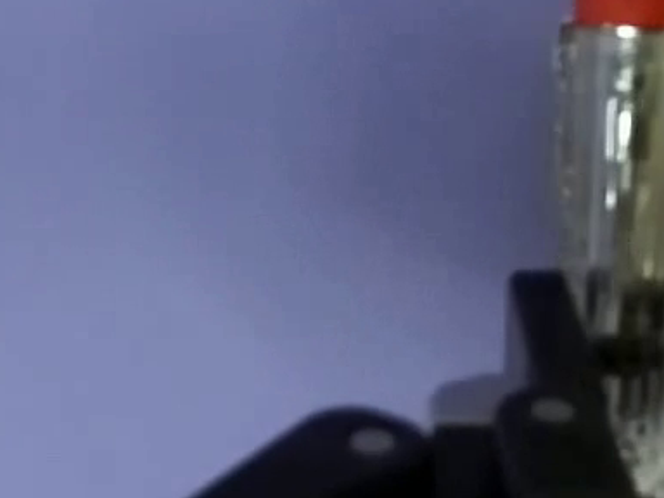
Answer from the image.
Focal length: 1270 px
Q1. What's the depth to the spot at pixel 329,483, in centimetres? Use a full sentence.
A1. Relative to the camera, the spot at pixel 329,483 sits at a depth of 11.3 cm.

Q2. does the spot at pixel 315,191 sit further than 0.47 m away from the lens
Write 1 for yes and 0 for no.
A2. 0

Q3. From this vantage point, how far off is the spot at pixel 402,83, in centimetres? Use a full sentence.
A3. Seen from the camera, the spot at pixel 402,83 lies at a depth of 18.6 cm.

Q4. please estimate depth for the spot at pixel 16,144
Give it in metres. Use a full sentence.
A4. Measured from the camera, the spot at pixel 16,144 is 0.196 m away.

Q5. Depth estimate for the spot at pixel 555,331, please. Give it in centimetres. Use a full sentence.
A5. In this image, the depth of the spot at pixel 555,331 is roughly 15.0 cm.

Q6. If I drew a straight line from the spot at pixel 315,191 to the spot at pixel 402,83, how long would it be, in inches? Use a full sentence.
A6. The real-world distance between the spot at pixel 315,191 and the spot at pixel 402,83 is approximately 0.8 in.

